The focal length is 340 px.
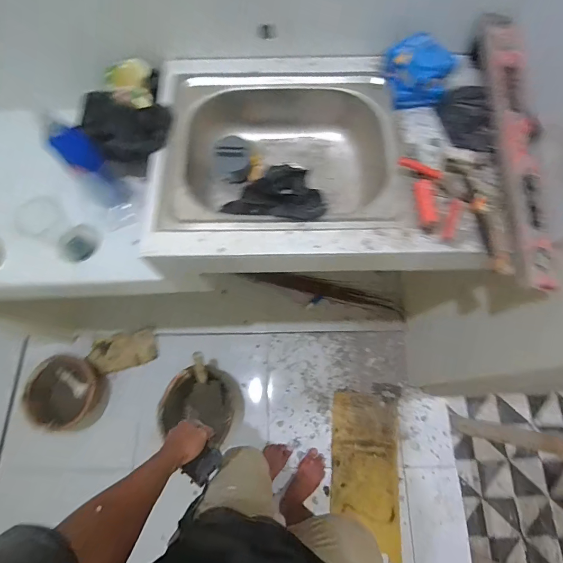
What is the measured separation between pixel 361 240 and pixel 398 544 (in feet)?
3.766

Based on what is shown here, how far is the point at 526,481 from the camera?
51.88 inches

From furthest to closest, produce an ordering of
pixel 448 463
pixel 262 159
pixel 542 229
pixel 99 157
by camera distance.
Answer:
pixel 448 463 > pixel 262 159 > pixel 99 157 > pixel 542 229

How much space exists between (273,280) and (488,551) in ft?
4.213

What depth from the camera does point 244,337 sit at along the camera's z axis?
4.694ft

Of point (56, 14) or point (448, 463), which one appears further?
point (448, 463)

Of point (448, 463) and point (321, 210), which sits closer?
point (321, 210)

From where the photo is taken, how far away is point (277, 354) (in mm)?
1405

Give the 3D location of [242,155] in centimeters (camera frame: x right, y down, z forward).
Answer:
(-9.3, -30.2, 82.0)

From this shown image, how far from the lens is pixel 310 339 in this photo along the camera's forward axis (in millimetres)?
1434

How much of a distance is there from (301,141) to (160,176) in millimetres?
372

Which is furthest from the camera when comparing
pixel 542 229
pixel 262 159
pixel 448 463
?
pixel 448 463

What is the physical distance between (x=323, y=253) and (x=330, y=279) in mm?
823

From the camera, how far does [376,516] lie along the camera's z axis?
120.6 cm

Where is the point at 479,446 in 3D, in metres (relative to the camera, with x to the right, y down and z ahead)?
(0.783, 0.653, 1.350)

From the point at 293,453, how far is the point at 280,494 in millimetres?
138

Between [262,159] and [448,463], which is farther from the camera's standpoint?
[448,463]

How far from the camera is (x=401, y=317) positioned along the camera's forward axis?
4.525 ft

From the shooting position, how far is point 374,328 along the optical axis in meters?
1.408

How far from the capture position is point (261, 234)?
2.106ft

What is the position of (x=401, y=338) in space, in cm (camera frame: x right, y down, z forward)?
(48.2, 23.1, 137.5)

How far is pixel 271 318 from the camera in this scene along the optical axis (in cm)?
145.4

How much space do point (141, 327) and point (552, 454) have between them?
169.7 cm
